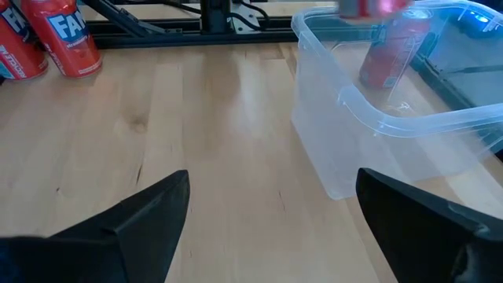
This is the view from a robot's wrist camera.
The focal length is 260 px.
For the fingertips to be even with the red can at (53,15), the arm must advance 279 mm.
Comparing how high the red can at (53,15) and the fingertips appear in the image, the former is higher.
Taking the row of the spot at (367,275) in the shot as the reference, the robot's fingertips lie above it.
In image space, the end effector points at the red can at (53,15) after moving up.
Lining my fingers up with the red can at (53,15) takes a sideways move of 274 mm to the left.
